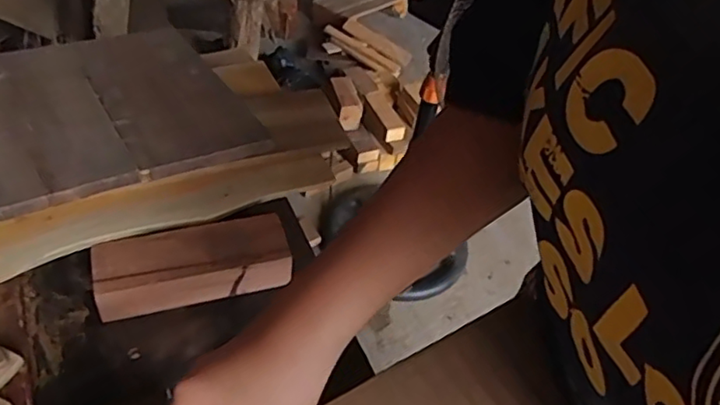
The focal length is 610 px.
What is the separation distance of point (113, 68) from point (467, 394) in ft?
1.751

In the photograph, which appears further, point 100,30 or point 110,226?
point 100,30

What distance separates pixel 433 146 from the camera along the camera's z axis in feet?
1.337

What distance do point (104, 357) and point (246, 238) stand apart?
16.4 centimetres

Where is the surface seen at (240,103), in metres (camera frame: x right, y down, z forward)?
(-0.139, -0.115, 0.697)

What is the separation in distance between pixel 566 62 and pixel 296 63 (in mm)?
2133

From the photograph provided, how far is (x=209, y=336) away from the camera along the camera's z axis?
556 mm

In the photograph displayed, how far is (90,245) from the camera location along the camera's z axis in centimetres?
55.5

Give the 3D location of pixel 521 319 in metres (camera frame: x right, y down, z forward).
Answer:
(0.151, 0.110, 0.584)

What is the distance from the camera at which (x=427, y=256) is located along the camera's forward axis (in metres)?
0.378

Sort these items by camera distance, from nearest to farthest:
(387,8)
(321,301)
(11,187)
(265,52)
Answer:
(321,301)
(11,187)
(265,52)
(387,8)

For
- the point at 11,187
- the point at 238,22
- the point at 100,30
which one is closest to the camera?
the point at 11,187

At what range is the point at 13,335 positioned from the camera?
1.697 feet

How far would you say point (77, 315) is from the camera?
0.553 metres

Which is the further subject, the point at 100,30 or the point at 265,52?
the point at 265,52

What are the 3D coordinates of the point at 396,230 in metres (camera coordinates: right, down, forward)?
(0.022, 0.017, 0.373)

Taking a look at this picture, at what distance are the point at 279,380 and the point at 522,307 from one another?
32.0cm

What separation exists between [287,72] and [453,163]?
1.695 m

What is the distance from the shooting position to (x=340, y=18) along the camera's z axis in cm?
237.7

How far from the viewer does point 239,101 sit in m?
0.701

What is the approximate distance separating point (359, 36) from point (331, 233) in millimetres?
988

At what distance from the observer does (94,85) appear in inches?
26.29

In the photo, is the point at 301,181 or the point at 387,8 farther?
the point at 387,8
